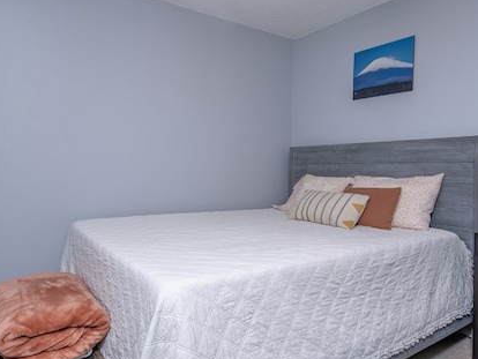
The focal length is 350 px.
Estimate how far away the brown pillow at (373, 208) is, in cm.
236.1
